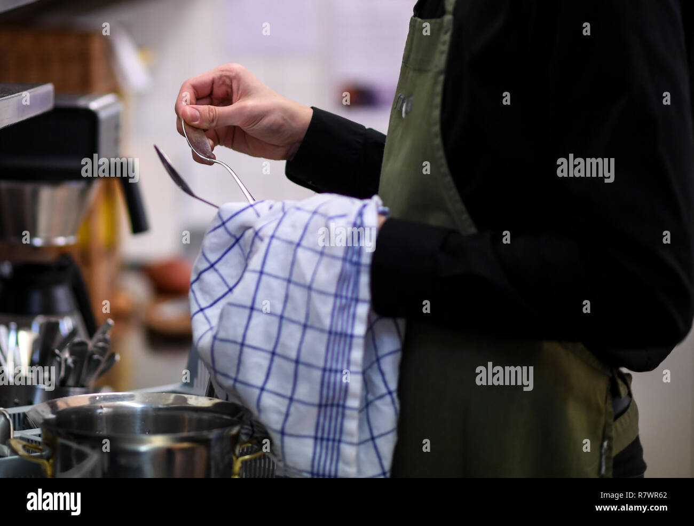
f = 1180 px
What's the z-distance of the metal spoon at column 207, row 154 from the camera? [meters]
Somewhere near 1.424 m.
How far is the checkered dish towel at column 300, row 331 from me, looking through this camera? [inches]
Approximately 47.5 in.
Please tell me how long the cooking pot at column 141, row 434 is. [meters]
It comes to about 0.250 m.
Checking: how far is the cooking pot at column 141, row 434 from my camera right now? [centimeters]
It's roughly 118.6 cm from the lens.
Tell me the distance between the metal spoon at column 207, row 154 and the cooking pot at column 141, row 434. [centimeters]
Roughly 38.7 cm in a straight line.
